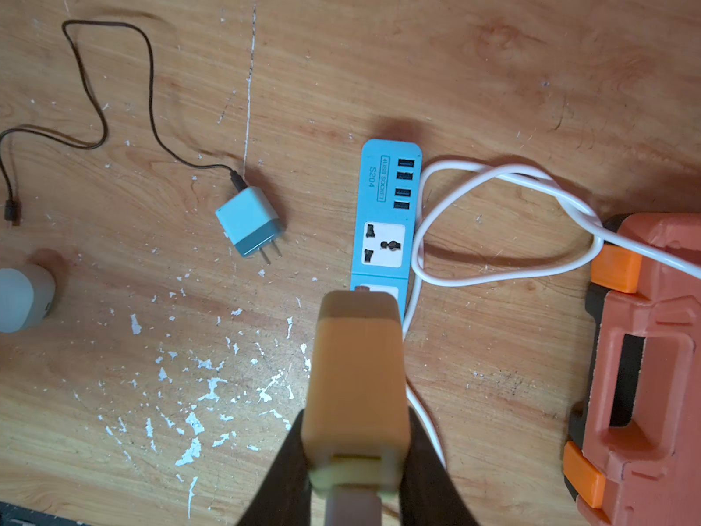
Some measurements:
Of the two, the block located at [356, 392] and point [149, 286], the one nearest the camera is the block located at [356, 392].
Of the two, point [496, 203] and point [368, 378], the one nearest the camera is point [368, 378].
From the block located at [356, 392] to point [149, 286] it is 29 cm.
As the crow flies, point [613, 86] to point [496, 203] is 13 cm.
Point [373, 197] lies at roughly 24 cm from the camera.
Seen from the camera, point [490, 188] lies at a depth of 27 cm.
